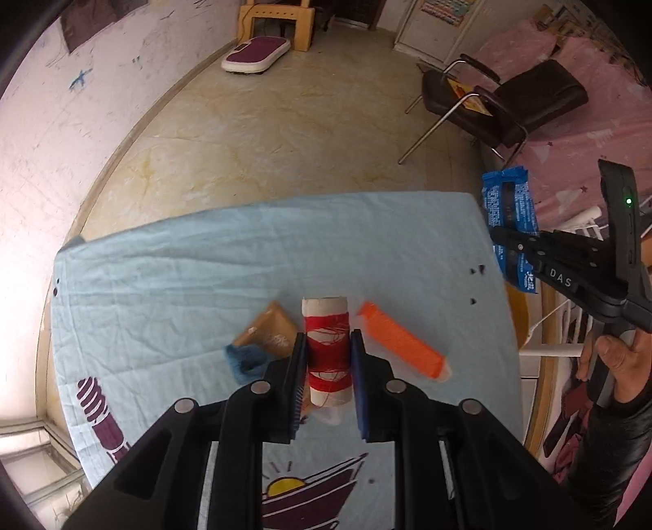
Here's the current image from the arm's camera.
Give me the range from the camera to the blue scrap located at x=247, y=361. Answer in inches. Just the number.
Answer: 6.4
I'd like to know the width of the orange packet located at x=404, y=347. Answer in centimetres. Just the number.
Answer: 2.4
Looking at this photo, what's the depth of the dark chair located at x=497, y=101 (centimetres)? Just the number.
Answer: 68.7
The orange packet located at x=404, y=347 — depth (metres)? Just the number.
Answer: 0.199
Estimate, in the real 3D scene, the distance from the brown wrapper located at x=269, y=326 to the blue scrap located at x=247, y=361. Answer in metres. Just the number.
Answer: 0.036
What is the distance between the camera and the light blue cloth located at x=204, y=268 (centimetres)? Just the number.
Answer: 20.4
